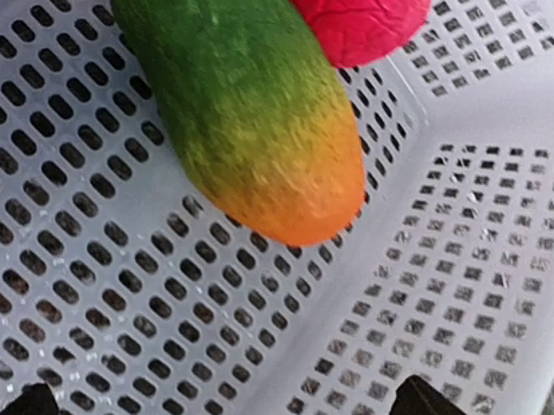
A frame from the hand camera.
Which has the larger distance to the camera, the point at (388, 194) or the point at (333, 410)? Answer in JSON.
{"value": "point at (388, 194)"}
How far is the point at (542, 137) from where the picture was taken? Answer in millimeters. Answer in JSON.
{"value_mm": 208}
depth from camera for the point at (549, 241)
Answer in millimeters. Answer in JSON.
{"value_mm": 175}
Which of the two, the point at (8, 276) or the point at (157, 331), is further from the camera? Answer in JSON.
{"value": "point at (157, 331)"}
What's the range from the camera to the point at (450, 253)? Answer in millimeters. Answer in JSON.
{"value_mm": 199}
